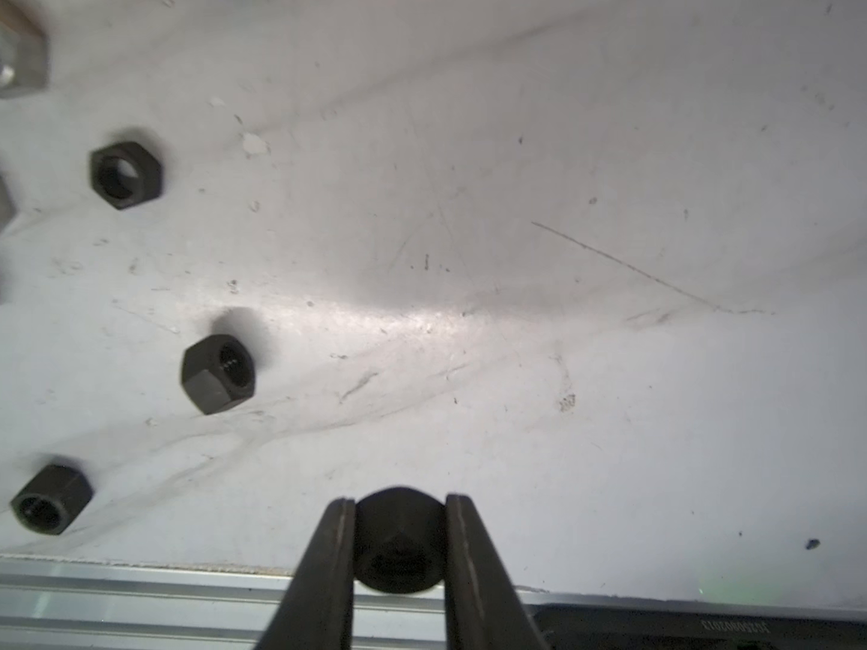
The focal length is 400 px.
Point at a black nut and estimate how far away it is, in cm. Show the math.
Position in the image: (217, 378)
Opposite edges: (201, 340), (234, 406)
Span in pixels = sqrt((234 - 201)^2 + (406 - 340)^2) = 74 px
True span: about 2.4 cm
Depth = focal length * true span / span in pixels = 400 * 2.4 / 74 = 13.0 cm
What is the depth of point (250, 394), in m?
0.145
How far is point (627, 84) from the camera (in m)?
0.124
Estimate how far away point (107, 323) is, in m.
0.152
